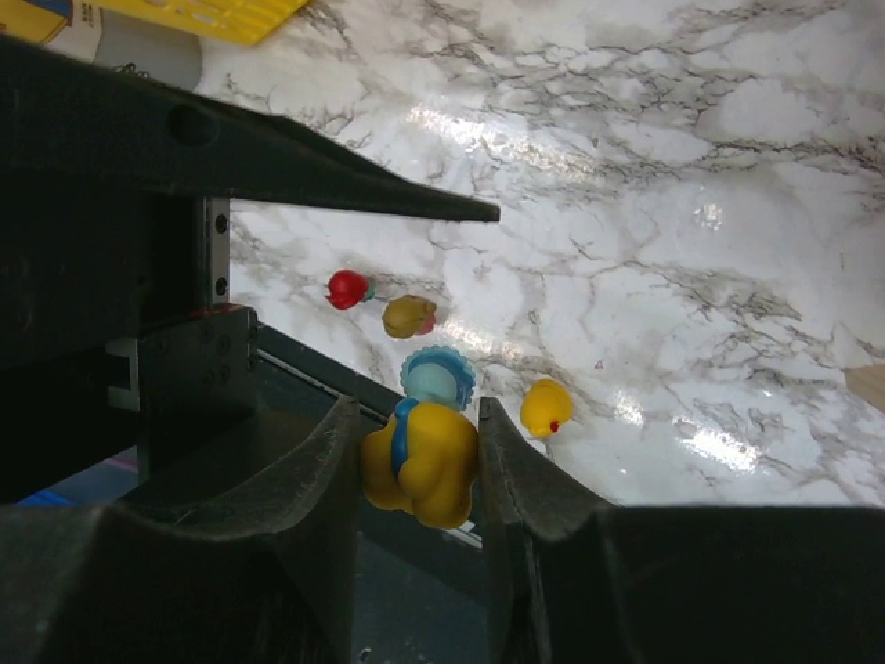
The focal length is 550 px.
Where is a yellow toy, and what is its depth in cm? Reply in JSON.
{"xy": [548, 407], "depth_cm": 43.6}
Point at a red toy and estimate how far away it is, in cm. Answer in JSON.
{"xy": [351, 289], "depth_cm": 48.1}
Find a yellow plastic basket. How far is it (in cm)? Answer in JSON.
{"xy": [241, 21], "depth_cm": 47.1}
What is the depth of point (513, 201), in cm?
46.7
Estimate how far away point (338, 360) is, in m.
0.548
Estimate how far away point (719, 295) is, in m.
0.426
